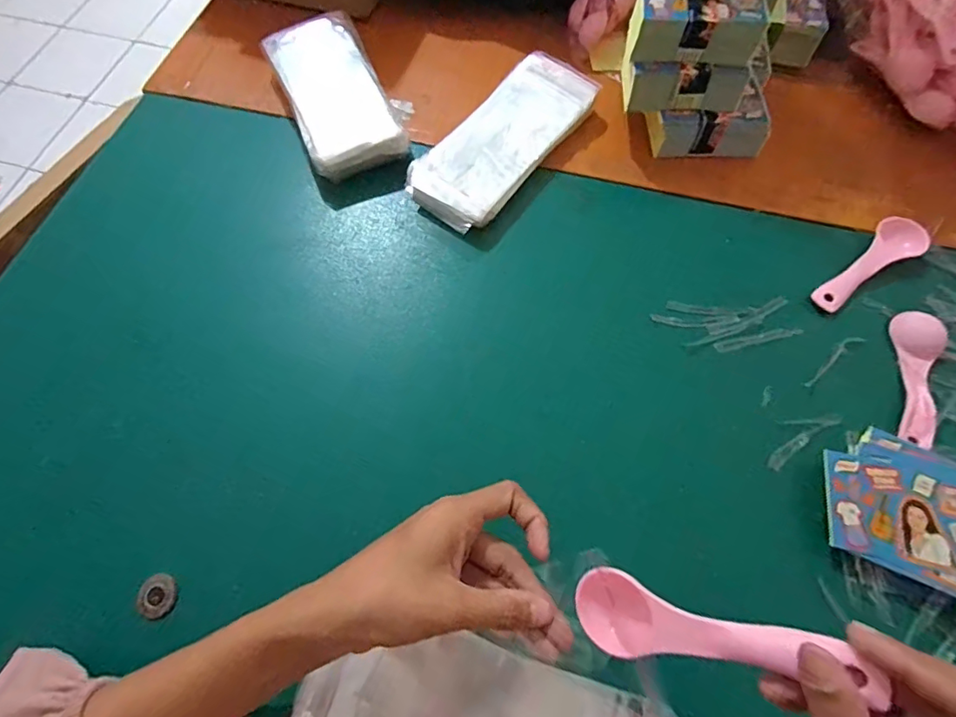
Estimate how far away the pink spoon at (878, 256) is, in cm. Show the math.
Edges: (810, 300), (923, 225)
Physical span parallel to the image plane: about 10.7 cm
Apparent span = sqrt((923 - 810)^2 + (300 - 225)^2) = 136 px
Focal length: about 520 px
Distance = focal length * physical span / apparent span = 520 * 10.7 / 136 = 40.9 cm
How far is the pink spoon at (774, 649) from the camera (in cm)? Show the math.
Edges: (575, 600), (891, 701)
Physical span parallel to the image plane: about 13.8 cm
Apparent span = sqrt((891 - 575)^2 + (701 - 600)^2) = 332 px
Distance = focal length * physical span / apparent span = 520 * 13.8 / 332 = 21.6 cm
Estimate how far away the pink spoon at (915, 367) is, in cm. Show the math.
Edges: (918, 311), (918, 446)
Physical span parallel to the image plane: about 9.9 cm
Apparent span = 446 - 311 = 135 px
Distance = focal length * physical span / apparent span = 520 * 9.9 / 135 = 38.1 cm
